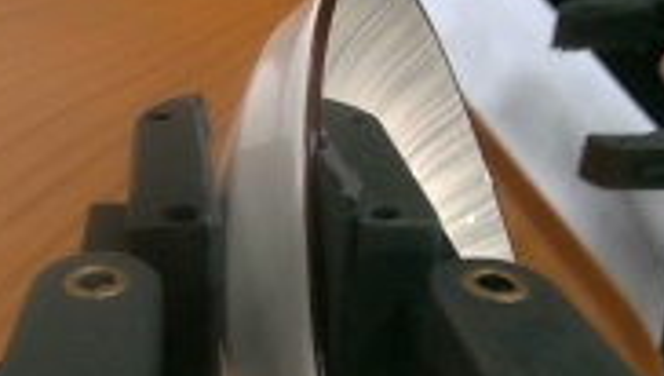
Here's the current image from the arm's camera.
How much distance separates the camera from the point near [282, 297] in metres? No need to be exact. Just the number.

0.09

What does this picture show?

It shows a close-up of a dark gripper with a curved, metallic-looking object between its fingers, above a wood-grained surface.

Find the distance between the surface at [618, 334] and the camera. In metres, please. No need to be exact. Just the number.

0.35

which is nearer, the surface at [9, 169] or the surface at [611, 114]

surface at [9, 169]

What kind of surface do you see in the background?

It's an orange-brown surface with a wood-like grain.

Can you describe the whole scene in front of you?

Two dark gripper fingers are on either side of a shiny, curved, silvery object that stands on edge. Behind it is an orange-brown, wood-grained surface, with a pale area toward the right. Some black parts stick into view at the upper right.

Is the surface at [114, 31] farther from the camera than the surface at [585, 60]? (Y/N)

N

